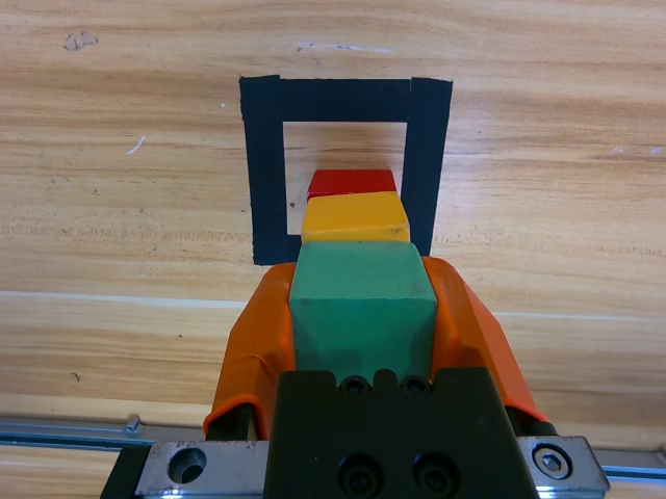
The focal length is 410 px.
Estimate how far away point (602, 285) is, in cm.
23.7
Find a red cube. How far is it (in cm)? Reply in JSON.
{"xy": [352, 182], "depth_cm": 19.5}
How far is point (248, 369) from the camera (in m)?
0.093
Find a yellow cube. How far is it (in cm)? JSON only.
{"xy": [354, 217], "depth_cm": 15.0}
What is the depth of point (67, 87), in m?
0.205
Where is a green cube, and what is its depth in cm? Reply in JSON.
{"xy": [362, 308], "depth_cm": 11.2}
